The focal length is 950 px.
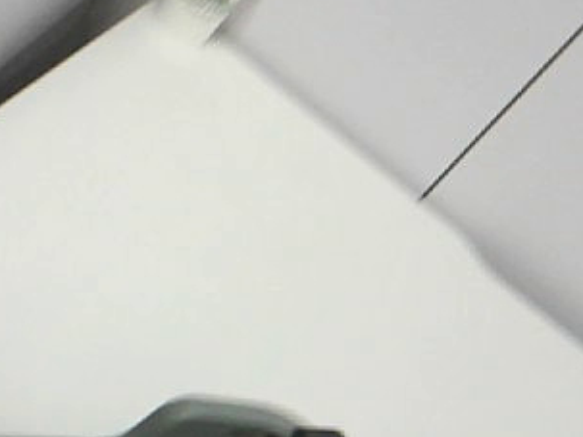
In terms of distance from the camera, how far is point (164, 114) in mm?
779

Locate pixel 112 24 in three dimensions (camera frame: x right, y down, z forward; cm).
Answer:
(-16.9, -18.3, 90.3)

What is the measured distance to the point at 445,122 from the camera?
2.780ft

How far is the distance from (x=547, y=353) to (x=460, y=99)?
0.248 m

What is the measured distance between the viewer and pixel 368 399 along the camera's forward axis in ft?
2.304

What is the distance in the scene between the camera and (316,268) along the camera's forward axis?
765 millimetres

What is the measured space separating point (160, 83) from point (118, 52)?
0.140 feet

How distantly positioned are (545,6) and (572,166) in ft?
0.479

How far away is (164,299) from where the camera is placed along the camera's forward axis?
0.652 metres

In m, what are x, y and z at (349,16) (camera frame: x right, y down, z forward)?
(0.050, -0.173, 0.824)

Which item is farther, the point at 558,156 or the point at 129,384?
the point at 558,156

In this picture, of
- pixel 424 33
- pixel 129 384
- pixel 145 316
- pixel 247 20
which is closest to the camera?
pixel 129 384

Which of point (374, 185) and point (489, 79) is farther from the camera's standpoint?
point (374, 185)

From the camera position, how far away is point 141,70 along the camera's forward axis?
0.797 meters

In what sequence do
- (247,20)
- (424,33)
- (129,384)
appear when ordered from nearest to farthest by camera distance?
(129,384) < (424,33) < (247,20)

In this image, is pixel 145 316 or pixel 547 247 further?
pixel 547 247

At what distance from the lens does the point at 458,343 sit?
80.9cm

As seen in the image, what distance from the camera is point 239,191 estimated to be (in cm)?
77.1

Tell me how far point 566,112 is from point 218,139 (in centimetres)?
29.1

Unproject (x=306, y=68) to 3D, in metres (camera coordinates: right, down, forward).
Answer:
(0.014, -0.136, 0.869)

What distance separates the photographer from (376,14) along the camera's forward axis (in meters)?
0.814

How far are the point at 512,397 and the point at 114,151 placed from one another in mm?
388

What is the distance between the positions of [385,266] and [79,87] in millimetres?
295
